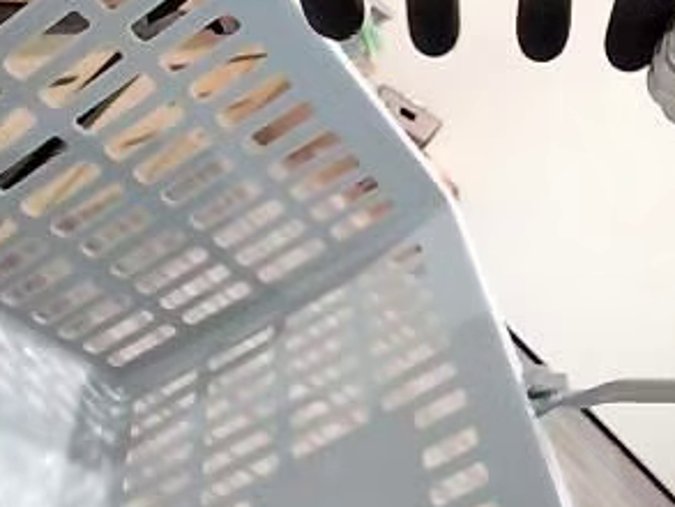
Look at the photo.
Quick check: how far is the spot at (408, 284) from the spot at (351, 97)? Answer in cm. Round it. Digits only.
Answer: 9
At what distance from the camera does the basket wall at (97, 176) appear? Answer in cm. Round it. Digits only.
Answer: 33
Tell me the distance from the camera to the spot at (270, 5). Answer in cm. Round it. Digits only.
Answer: 28
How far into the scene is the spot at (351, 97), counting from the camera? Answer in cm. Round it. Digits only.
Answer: 31
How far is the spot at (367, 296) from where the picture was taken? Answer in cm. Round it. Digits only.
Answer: 34
